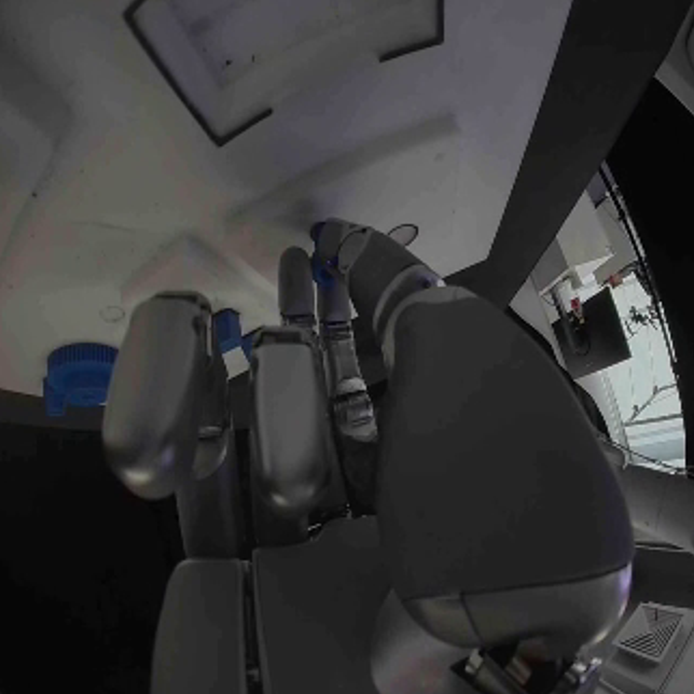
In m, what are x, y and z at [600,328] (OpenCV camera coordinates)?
(1.441, -0.082, 1.242)

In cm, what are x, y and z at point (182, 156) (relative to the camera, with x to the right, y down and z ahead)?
(-6.1, -5.3, 8.8)

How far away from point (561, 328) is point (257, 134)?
76.18 inches

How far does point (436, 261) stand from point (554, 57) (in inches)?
5.86

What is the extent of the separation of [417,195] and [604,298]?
1.77 m

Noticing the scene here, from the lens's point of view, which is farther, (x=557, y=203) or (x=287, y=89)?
(x=557, y=203)

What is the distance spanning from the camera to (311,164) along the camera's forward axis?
109 millimetres

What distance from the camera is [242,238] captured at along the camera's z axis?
132mm

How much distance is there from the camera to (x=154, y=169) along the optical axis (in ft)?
0.28

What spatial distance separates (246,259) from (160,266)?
44 mm

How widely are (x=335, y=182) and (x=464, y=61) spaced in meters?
0.07

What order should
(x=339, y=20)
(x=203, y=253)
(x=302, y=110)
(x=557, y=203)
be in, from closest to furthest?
(x=339, y=20)
(x=302, y=110)
(x=203, y=253)
(x=557, y=203)

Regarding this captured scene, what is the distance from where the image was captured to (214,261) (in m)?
0.14

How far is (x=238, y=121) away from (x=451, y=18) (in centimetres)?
7.2

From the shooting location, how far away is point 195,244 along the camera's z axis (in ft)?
0.41

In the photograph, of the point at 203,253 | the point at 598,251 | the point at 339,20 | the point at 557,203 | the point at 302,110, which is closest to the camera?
the point at 339,20

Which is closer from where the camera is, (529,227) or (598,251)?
(529,227)

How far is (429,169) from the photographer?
0.402 feet

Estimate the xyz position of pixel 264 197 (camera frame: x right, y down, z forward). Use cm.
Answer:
(-3.7, -5.1, 11.7)

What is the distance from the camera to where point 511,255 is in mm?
267

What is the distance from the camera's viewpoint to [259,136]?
0.307ft

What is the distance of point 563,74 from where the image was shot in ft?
0.29

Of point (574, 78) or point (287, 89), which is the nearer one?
point (287, 89)
